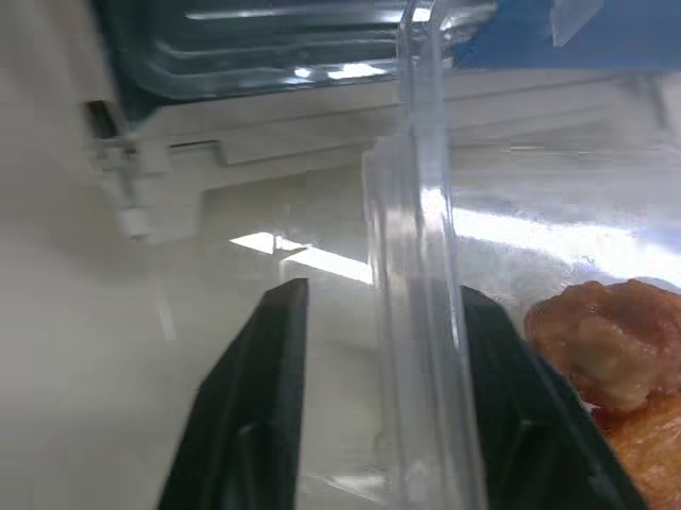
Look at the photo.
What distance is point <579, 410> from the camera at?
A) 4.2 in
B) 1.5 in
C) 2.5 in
C)
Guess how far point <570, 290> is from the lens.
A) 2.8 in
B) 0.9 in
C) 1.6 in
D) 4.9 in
D)
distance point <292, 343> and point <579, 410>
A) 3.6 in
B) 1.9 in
B)
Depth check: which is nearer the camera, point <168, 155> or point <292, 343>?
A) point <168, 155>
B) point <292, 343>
B)
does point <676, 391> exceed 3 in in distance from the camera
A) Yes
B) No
A)
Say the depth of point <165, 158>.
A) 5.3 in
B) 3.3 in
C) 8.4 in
A)
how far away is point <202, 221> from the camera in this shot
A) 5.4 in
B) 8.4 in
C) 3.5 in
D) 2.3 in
A)
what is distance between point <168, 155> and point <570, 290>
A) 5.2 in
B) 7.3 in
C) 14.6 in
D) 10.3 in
A)
